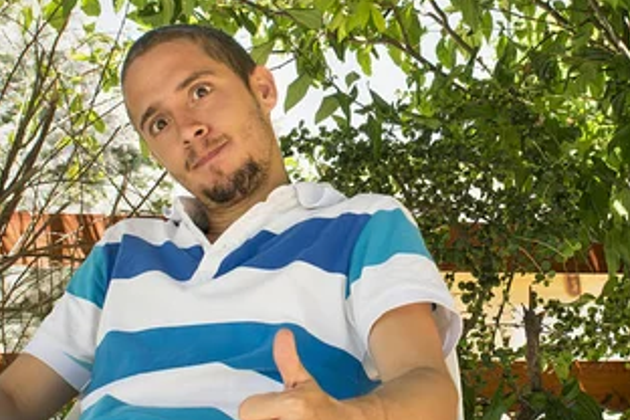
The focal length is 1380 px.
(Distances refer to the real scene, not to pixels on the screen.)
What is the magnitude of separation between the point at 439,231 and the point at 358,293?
587mm

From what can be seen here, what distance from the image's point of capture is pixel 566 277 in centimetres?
285

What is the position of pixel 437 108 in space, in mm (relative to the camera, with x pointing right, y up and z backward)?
(202, 169, -2280)

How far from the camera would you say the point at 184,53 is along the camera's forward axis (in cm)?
190

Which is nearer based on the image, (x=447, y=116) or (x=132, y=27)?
(x=447, y=116)

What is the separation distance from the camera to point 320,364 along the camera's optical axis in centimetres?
166

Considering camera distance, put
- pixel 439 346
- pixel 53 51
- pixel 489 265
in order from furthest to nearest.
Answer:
pixel 53 51
pixel 489 265
pixel 439 346

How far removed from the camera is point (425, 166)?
2179mm

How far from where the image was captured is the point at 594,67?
215 cm

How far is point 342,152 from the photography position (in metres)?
2.21

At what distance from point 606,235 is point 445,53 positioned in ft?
1.95

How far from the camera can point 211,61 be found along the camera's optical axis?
1903mm

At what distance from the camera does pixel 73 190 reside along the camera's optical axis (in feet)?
9.93

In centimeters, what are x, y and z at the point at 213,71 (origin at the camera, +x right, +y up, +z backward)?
(-14, 19, -189)

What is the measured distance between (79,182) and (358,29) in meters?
0.84

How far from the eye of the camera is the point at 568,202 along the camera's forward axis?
7.05ft

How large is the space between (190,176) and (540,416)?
25.6 inches

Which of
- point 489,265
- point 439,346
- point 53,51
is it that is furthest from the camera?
point 53,51

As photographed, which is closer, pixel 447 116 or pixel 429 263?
pixel 429 263

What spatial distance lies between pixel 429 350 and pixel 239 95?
0.50 meters

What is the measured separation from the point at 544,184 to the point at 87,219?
1.05 m

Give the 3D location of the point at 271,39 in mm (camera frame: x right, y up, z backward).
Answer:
(-72, 284, -2314)

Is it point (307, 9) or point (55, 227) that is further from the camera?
point (55, 227)
